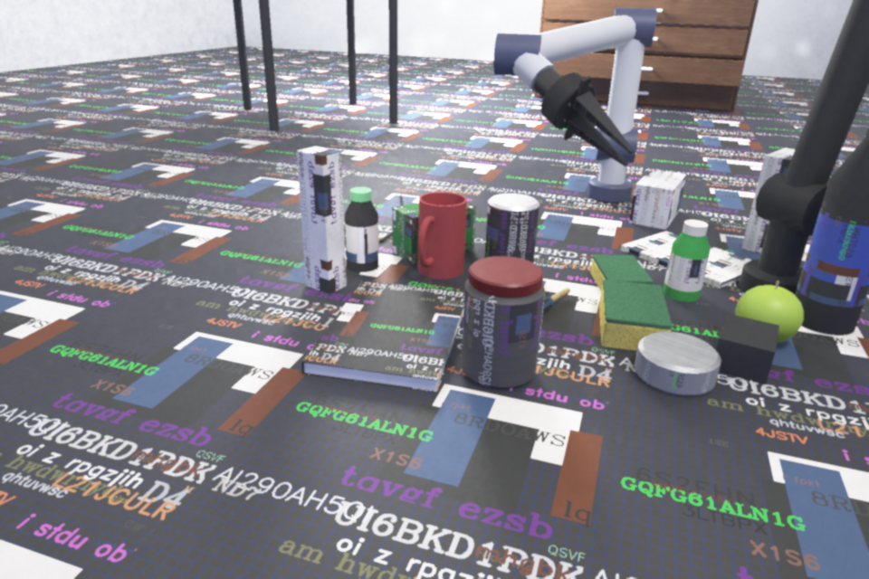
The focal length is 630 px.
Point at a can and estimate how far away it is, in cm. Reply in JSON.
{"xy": [511, 226], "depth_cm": 88.8}
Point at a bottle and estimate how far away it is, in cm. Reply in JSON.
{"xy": [361, 232], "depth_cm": 90.7}
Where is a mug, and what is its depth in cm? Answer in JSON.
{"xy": [442, 234], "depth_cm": 89.2}
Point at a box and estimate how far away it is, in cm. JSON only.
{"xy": [657, 199], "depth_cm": 112.7}
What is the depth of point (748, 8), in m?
2.202
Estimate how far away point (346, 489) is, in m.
0.527
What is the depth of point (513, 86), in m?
2.874
